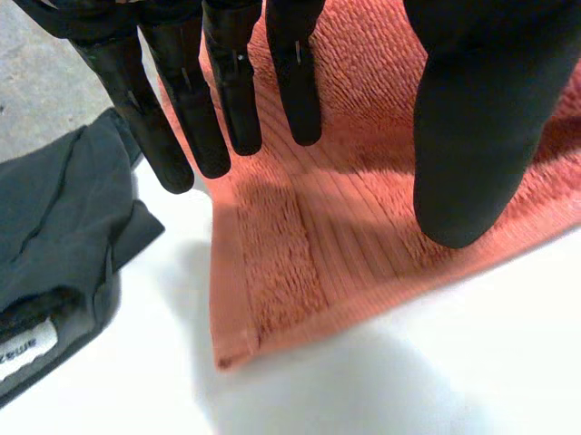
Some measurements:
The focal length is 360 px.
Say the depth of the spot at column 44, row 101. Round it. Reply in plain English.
In camera coordinates, the spot at column 44, row 101 has a depth of 46 cm.
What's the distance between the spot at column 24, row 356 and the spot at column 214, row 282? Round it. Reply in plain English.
The direct distance between the spot at column 24, row 356 and the spot at column 214, row 282 works out to 9 cm.
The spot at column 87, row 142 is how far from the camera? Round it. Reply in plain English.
In camera coordinates, the spot at column 87, row 142 has a depth of 27 cm.
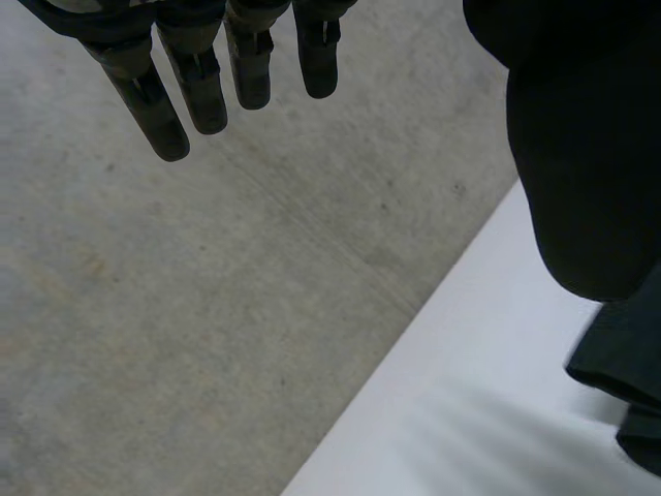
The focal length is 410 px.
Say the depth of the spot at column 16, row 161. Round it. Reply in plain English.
In camera coordinates, the spot at column 16, row 161 has a depth of 55 cm.
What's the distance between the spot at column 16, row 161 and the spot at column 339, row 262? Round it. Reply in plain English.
The direct distance between the spot at column 16, row 161 and the spot at column 339, row 262 works out to 47 cm.
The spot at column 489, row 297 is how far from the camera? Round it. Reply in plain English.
In camera coordinates, the spot at column 489, row 297 has a depth of 49 cm.
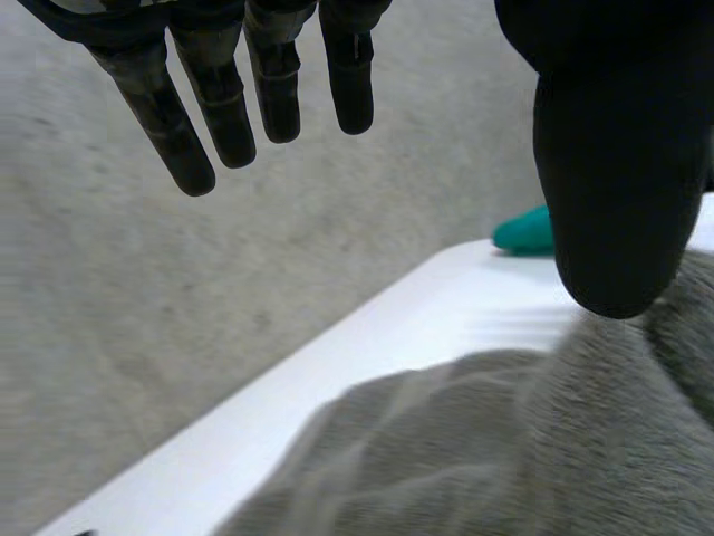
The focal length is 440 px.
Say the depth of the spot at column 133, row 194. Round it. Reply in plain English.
In camera coordinates, the spot at column 133, row 194 has a depth of 58 cm.
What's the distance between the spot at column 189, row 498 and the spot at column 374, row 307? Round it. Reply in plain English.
The direct distance between the spot at column 189, row 498 and the spot at column 374, row 307 works out to 42 cm.
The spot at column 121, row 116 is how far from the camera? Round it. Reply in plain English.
In camera coordinates, the spot at column 121, row 116 has a depth of 58 cm.
